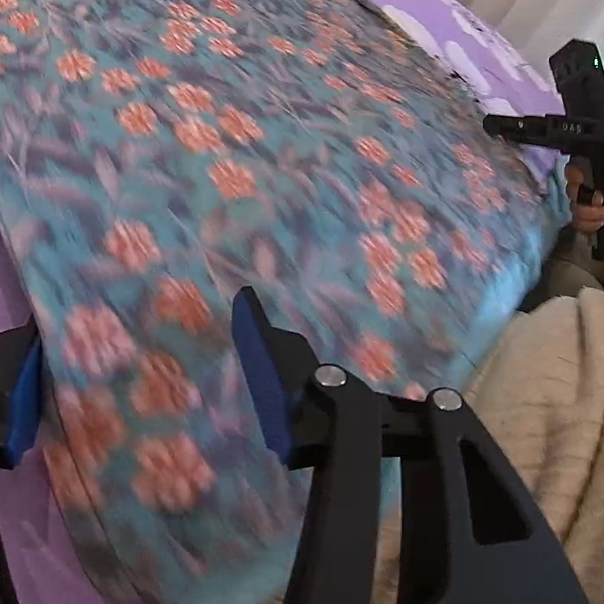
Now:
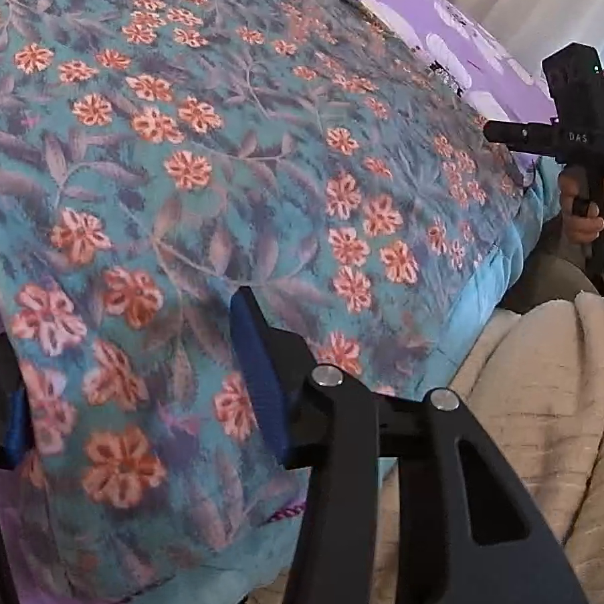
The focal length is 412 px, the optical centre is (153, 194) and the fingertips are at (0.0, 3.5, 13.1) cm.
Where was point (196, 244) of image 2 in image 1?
[242, 252]
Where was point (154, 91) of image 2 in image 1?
[195, 101]
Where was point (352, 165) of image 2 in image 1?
[382, 174]
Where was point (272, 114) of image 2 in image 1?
[307, 123]
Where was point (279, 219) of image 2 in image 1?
[318, 227]
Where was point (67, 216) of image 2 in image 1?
[119, 226]
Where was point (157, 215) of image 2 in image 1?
[204, 224]
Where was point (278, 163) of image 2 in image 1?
[316, 172]
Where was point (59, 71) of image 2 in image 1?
[102, 79]
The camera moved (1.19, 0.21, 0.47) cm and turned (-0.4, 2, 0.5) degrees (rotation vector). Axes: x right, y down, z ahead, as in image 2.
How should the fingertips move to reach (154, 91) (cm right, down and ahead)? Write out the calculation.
Match in image 1: (195, 101)
Lens distortion: small
Without the rotation = (195, 101) rotated by (0.4, -2, -0.5) degrees = (180, 98)
Parallax in x = 180 - 154 = 26 px
Pixels from centre = 180 - 153 = 27 px
Depth = (focal length * move right - pixels from centre * move ahead) / parallax = (412 * 1.19 - 27 * 0.47) / 26 = (490.28 - 12.69) / 26 = 477.59 / 26 = 18.4 cm
Right of the camera = (x - centre x) * depth / focal length = (154 - 153) * 18.4 / 412 = 0.0 cm
Down from the camera = (y - centre y) * depth / focal length = (91 - 194) * 18.4 / 412 = -4.6 cm
Offset = (right, down, depth) - fingertips = (0.0, -4.6, 18.4) - (0.0, 3.5, 13.1) = (0.0, -8.1, 5.3) cm
Between the fingers? no
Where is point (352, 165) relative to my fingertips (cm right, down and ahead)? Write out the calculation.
Match in image 1: (382, 174)
Lens distortion: too large to triangulate
Depth ≈ 17.8 cm
Right of the camera ≈ 9.4 cm
Down from the camera ≈ -1.4 cm
Offset = (right, down, depth) - fingertips = (9.4, -1.4, 17.8) - (0.0, 3.5, 13.1) = (9.4, -4.9, 4.7) cm
Between the fingers? no
